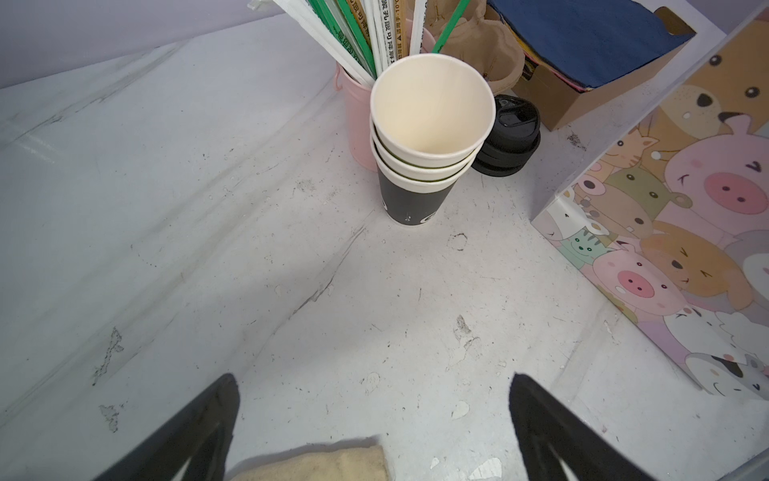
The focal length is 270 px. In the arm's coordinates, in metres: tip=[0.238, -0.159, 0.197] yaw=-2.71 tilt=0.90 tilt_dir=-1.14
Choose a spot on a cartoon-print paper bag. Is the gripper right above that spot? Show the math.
Cartoon-print paper bag: at (665, 233)
Going straight down, the gripper lands at: (378, 377)
Offset right in the picture ≈ 0.217 m
Offset up in the picture ≈ 0.093 m
Picture right, in the arm's axes = (cos(yaw), sin(yaw)) = (cos(-2.71), sin(-2.71)) = (-0.908, -0.418)
Picture up, in the arm's axes = (-sin(yaw), cos(yaw)) = (0.418, -0.908)
Move = offset right × picture right + offset up × picture up = 0.217 × (-0.908, -0.418) + 0.093 × (0.418, -0.908) = (-0.158, -0.175) m
Goal = tip + move = (0.238, -0.159) + (-0.158, -0.175) = (0.080, -0.334) m
Distance to move = √((-0.158)² + (-0.175)²) = 0.236 m
Lined up (within 0.02 m)? 0.236 ≥ 0.02, so no
